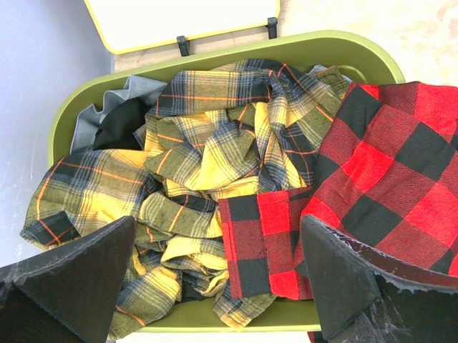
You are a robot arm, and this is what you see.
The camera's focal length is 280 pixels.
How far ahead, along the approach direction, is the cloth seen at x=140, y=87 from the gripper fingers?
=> 19.8 cm
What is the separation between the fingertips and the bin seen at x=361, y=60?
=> 23.1 cm
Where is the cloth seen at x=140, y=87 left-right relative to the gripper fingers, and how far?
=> 9.3 cm left
